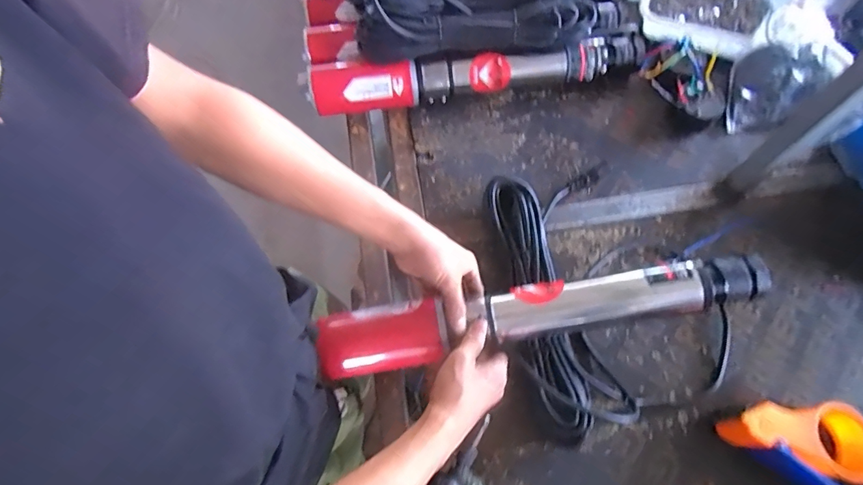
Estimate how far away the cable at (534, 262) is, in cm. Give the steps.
Opposite edges: (525, 181), (622, 425)
Real span ≈ 34.6 cm
Span in the image = √((622 − 525)² + (425 − 181)²) = 263 px
Focal length ≈ 440 px
Distance from the camera = focal length × real span / span in the image = 440 × 34.6 / 263 = 57.9 cm
